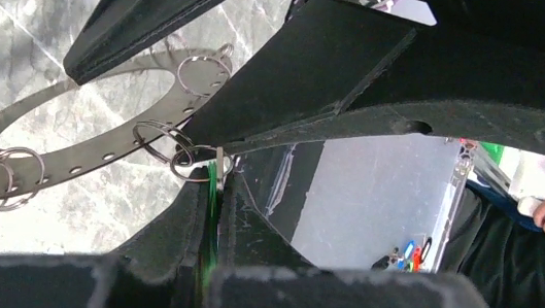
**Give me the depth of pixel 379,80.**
5 in

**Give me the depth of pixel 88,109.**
12 in

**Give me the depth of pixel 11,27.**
10 in

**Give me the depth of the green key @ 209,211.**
4 in

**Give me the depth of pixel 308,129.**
5 in

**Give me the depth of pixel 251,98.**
6 in

